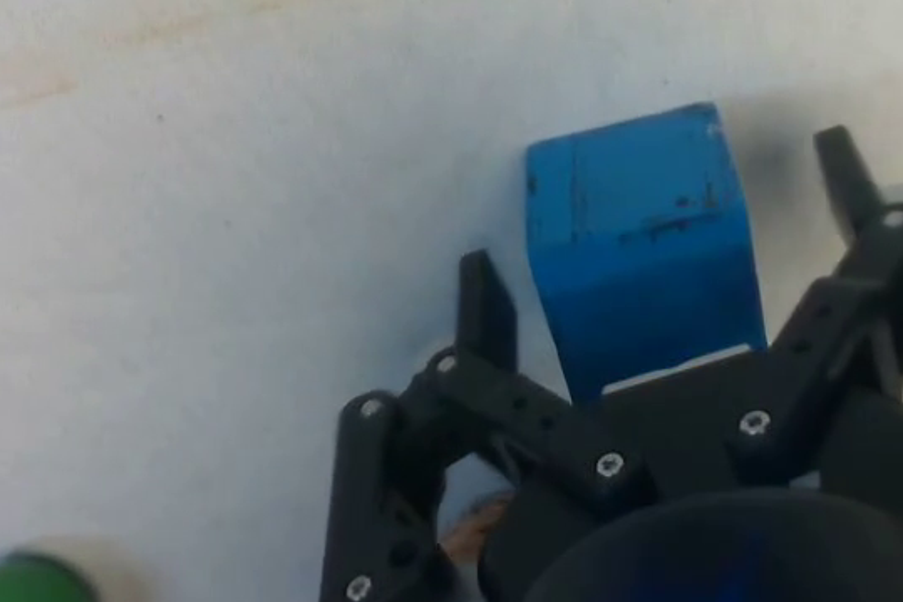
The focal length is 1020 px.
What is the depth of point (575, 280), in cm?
21.9
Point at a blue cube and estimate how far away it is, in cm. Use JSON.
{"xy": [640, 249], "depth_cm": 21.6}
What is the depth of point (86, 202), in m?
0.270
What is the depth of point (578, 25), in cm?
24.1
